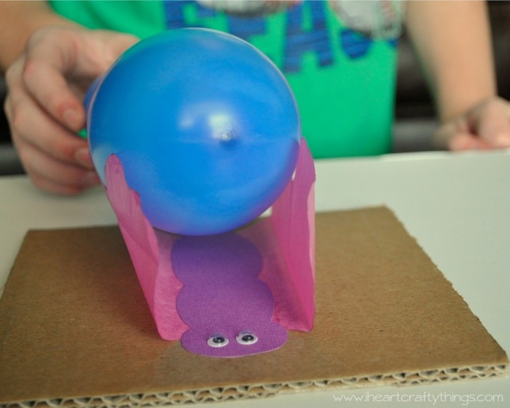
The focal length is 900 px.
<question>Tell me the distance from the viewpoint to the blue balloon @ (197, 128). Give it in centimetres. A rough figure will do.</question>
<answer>48 cm.</answer>
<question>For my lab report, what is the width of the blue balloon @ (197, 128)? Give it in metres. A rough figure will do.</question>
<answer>0.11 m.</answer>
